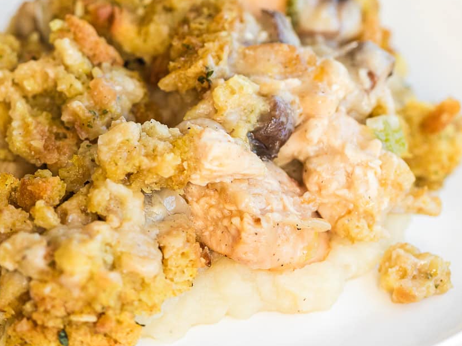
What's the depth of the sliced mushroom @ (324, 15) in this frame (m)?
=> 0.508
What's the depth of the stuffing crumb @ (413, 274) in this frame (m)?
=> 0.471
What's the depth of the chicken and stuffing casserole @ (174, 152) in this frame (m)?
=> 0.452
What's the depth of the mashed potato @ (212, 290) in this frame (m)?
=> 0.462
What's the depth of the chunk of chicken @ (248, 204) in this frame (m)?
=> 0.451
What's the depth of pixel (12, 258) in this frame (m)?
=> 0.433
Estimate the real-world distance between the chunk of chicken @ (248, 204) and the mashed potato @ (212, 290). [m]
=> 0.029
Measure the chicken and stuffing casserole @ (174, 152) to the stuffing crumb @ (413, 274), straight line. [m]
=> 0.080
